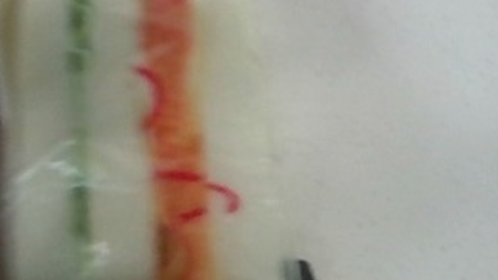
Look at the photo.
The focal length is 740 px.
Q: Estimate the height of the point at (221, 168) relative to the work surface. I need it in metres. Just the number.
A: 0.07
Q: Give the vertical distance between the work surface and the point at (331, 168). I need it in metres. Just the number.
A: 0.00
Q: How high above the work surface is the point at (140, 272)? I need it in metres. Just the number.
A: 0.08
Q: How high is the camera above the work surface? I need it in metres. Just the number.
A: 0.20
